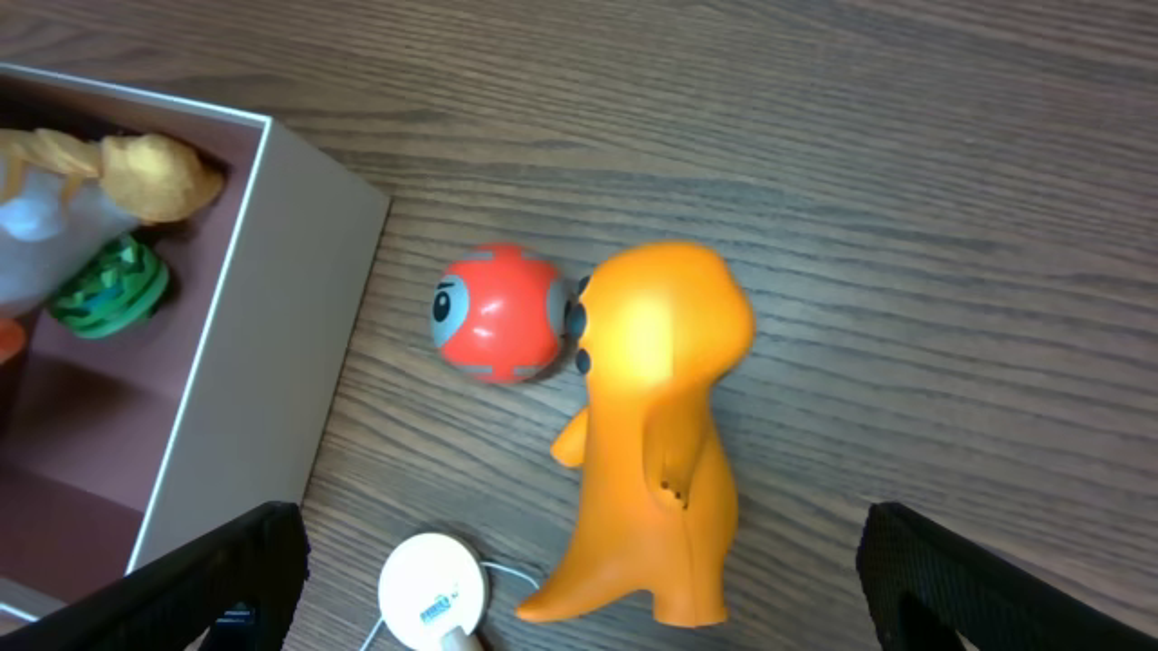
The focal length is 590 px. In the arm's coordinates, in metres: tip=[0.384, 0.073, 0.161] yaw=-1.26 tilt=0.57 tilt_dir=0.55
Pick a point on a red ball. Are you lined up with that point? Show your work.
Red ball: pixel (500, 297)
Where the gripper would land: (622, 463)
Gap right in the image ≈ -0.047 m
Gap up in the image ≈ 0.059 m
Image right, in the arm's axes = (cos(yaw), sin(yaw)) = (cos(-1.26), sin(-1.26)) = (0.306, -0.952)
Image up, in the arm's axes = (-sin(yaw), cos(yaw)) = (0.952, 0.306)
Move = gap right × image right + gap up × image up = -0.047 × (0.306, -0.952) + 0.059 × (0.952, 0.306) = (0.042, 0.063) m
Goal = tip + move = (0.384, 0.073) + (0.042, 0.063) = (0.426, 0.136) m
Length of the move = √(0.042² + 0.063²) = 0.076 m
Lined up (within 0.02 m)? 0.076 ≥ 0.02, so no
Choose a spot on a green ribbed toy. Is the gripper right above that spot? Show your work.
Green ribbed toy: pixel (111, 297)
Where the gripper would land: (622, 463)
Gap right in the image ≈ -0.243 m
Gap up in the image ≈ 0.067 m
Image right, in the arm's axes = (cos(yaw), sin(yaw)) = (cos(-1.26), sin(-1.26)) = (0.306, -0.952)
Image up, in the arm's axes = (-sin(yaw), cos(yaw)) = (0.952, 0.306)
Move = gap right × image right + gap up × image up = -0.243 × (0.306, -0.952) + 0.067 × (0.952, 0.306) = (-0.011, 0.252) m
Goal = tip + move = (0.384, 0.073) + (-0.011, 0.252) = (0.373, 0.325) m
Length of the move = √((-0.011)² + 0.252²) = 0.252 m
Lined up (within 0.02 m)? 0.252 ≥ 0.02, so no
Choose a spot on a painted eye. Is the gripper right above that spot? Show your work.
Painted eye: pixel (453, 297)
Where the gripper would land: (622, 463)
Gap right in the image ≈ -0.066 m
Gap up in the image ≈ 0.060 m
Image right, in the arm's axes = (cos(yaw), sin(yaw)) = (cos(-1.26), sin(-1.26)) = (0.306, -0.952)
Image up, in the arm's axes = (-sin(yaw), cos(yaw)) = (0.952, 0.306)
Move = gap right × image right + gap up × image up = -0.066 × (0.306, -0.952) + 0.060 × (0.952, 0.306) = (0.037, 0.081) m
Goal = tip + move = (0.384, 0.073) + (0.037, 0.081) = (0.421, 0.154) m
Length of the move = √(0.037² + 0.081²) = 0.089 m
Lined up (within 0.02 m)? 0.089 ≥ 0.02, so no
